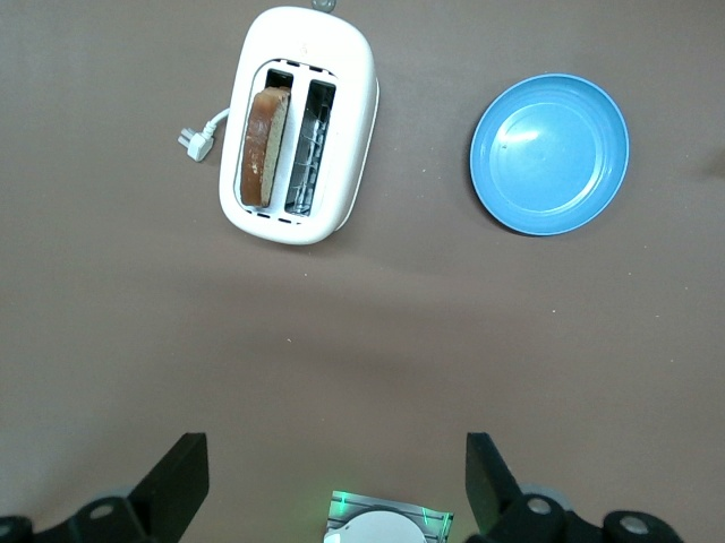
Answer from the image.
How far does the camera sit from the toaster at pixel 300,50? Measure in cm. 40 cm
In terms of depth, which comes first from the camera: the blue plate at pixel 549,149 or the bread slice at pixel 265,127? The bread slice
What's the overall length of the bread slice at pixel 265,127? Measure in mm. 104 mm
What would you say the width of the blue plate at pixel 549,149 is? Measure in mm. 196 mm
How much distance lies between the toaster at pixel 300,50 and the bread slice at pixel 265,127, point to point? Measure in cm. 9 cm
